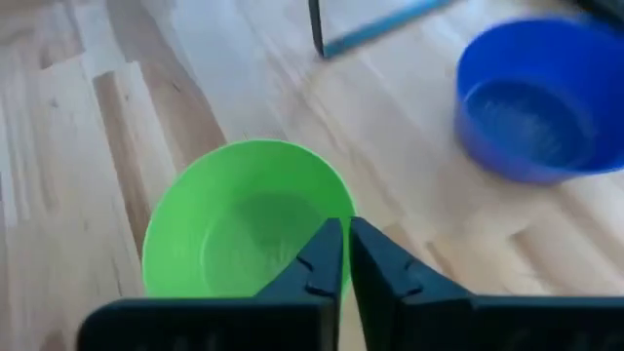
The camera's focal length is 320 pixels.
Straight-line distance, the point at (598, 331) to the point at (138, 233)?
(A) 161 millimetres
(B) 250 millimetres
B
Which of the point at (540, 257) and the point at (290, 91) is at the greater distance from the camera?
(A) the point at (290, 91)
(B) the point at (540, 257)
A
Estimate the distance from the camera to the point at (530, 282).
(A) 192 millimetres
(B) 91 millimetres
A
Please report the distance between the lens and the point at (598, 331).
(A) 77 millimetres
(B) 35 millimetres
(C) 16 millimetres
B
